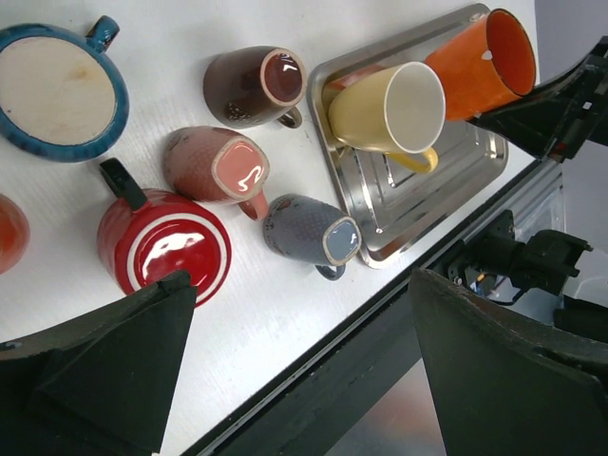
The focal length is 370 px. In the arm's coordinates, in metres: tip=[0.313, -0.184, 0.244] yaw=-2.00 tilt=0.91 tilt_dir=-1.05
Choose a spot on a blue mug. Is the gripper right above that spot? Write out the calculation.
Blue mug: pixel (64, 97)
Going straight down, the gripper lands at: (186, 230)
Offset right in the image ≈ -0.062 m
Offset up in the image ≈ 0.086 m
Image right, in the arm's axes = (cos(yaw), sin(yaw)) = (cos(-2.00), sin(-2.00)) = (-0.416, -0.909)
Image up, in the arm's axes = (-sin(yaw), cos(yaw)) = (0.909, -0.416)
Move = offset right × image right + offset up × image up = -0.062 × (-0.416, -0.909) + 0.086 × (0.909, -0.416) = (0.104, 0.021) m
New position = tip + move = (0.313, -0.184) + (0.104, 0.021) = (0.417, -0.163) m
Length of the move = √(0.104² + 0.021²) = 0.106 m
Lined up (within 0.02 m)? 0.106 ≥ 0.02, so no
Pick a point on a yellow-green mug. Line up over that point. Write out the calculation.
Yellow-green mug: pixel (395, 106)
Going straight down, the gripper lands at: (186, 230)
Offset right in the image ≈ 0.225 m
Offset up in the image ≈ 0.102 m
Image right, in the arm's axes = (cos(yaw), sin(yaw)) = (cos(-2.00), sin(-2.00)) = (-0.416, -0.909)
Image up, in the arm's axes = (-sin(yaw), cos(yaw)) = (0.909, -0.416)
Move = offset right × image right + offset up × image up = 0.225 × (-0.416, -0.909) + 0.102 × (0.909, -0.416) = (-0.001, -0.247) m
New position = tip + move = (0.313, -0.184) + (-0.001, -0.247) = (0.312, -0.431) m
Length of the move = √((-0.001)² + (-0.247)²) = 0.247 m
Already lined up (within 0.02 m)? 0.247 ≥ 0.02, so no
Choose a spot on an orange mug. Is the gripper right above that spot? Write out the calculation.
Orange mug: pixel (484, 66)
Going straight down, the gripper lands at: (186, 230)
Offset right in the image ≈ 0.274 m
Offset up in the image ≈ 0.134 m
Image right, in the arm's axes = (cos(yaw), sin(yaw)) = (cos(-2.00), sin(-2.00)) = (-0.416, -0.909)
Image up, in the arm's axes = (-sin(yaw), cos(yaw)) = (0.909, -0.416)
Move = offset right × image right + offset up × image up = 0.274 × (-0.416, -0.909) + 0.134 × (0.909, -0.416) = (0.008, -0.305) m
New position = tip + move = (0.313, -0.184) + (0.008, -0.305) = (0.321, -0.489) m
Length of the move = √(0.008² + (-0.305)²) = 0.305 m
Lined up (within 0.02 m)? 0.305 ≥ 0.02, so no
